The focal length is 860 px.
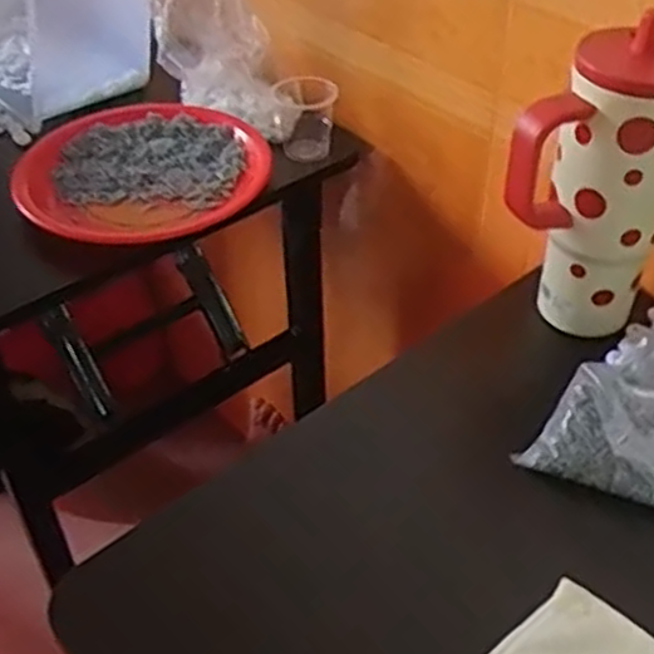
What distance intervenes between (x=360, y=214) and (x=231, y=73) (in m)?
1.00

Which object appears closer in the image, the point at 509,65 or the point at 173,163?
the point at 509,65

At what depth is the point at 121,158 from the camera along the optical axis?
874 mm

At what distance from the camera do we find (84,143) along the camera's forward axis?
874 millimetres

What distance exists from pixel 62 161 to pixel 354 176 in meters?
1.06

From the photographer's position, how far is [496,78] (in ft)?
2.45

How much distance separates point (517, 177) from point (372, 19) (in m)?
0.52

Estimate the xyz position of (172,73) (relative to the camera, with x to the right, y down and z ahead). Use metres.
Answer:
(-0.178, -0.292, 0.991)

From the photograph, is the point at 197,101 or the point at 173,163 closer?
the point at 173,163

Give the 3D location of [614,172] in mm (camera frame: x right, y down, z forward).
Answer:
(189, -101, 556)

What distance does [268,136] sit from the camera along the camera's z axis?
0.91m

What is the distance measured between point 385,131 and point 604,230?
360 mm

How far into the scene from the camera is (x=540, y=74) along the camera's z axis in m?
0.70

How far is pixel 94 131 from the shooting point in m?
0.89

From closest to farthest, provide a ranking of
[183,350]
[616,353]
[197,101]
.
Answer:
1. [616,353]
2. [197,101]
3. [183,350]

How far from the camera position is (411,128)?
33.59 inches

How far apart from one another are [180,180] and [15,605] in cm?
88.8

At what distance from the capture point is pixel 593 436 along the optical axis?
1.804 ft

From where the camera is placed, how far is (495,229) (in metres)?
0.88

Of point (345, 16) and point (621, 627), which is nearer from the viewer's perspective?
point (621, 627)

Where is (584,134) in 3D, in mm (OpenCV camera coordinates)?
(168, -126, 555)

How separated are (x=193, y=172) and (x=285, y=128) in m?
0.13

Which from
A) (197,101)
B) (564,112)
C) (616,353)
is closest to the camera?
(564,112)
